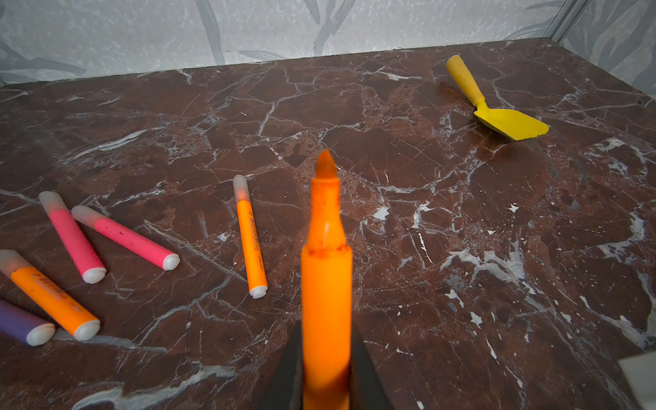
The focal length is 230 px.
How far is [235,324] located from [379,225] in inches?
6.46

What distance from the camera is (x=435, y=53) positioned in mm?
487

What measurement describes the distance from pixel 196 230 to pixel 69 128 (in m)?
0.282

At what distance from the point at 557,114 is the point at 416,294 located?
15.67 inches

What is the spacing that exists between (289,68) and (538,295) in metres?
0.477

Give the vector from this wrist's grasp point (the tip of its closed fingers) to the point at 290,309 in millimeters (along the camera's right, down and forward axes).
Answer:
(-31, 36, 109)

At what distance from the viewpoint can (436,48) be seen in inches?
19.72

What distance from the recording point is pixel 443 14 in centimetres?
50.4

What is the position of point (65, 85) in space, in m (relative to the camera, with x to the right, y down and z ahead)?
(-0.452, -0.192, 0.397)

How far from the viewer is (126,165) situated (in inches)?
11.57

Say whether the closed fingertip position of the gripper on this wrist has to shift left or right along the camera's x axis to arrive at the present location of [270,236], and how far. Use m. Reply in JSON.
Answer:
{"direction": "left", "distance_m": 0.059}

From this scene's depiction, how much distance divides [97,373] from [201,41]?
0.494 metres

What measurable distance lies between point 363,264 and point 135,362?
0.200 metres

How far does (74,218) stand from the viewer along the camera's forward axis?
0.240 meters

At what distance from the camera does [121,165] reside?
29.4cm

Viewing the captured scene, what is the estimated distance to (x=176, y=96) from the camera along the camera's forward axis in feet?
1.251

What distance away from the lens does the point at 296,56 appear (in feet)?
1.629

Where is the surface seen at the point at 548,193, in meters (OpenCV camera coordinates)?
(0.272, -0.012, 0.283)

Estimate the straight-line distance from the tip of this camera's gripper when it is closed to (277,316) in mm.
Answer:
121

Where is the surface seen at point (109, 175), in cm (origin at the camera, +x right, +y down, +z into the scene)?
(-26.9, -3.3, 28.5)

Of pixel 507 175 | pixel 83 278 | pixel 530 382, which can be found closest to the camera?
pixel 530 382

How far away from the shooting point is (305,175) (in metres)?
0.291

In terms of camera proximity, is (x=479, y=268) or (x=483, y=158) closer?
(x=479, y=268)

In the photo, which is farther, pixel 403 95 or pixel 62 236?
pixel 403 95

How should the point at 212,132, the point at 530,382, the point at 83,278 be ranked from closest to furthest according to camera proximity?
the point at 530,382 < the point at 83,278 < the point at 212,132

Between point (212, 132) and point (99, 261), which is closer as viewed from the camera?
point (99, 261)

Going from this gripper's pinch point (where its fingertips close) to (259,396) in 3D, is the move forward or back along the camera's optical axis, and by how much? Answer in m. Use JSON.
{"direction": "forward", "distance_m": 0.075}
